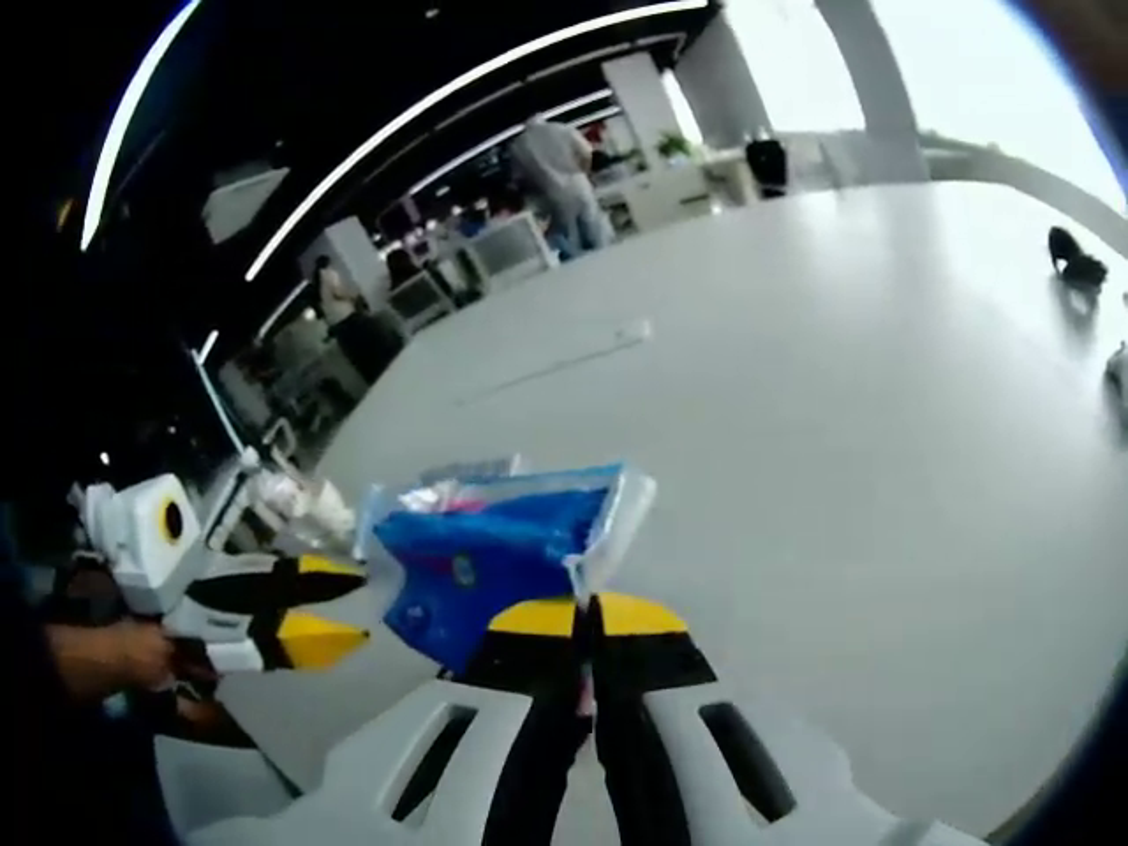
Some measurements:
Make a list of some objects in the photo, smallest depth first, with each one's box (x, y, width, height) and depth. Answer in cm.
green potted plant: [656, 130, 37, 32]; 257.4 cm
computer monitor: [377, 203, 39, 38]; 281.0 cm

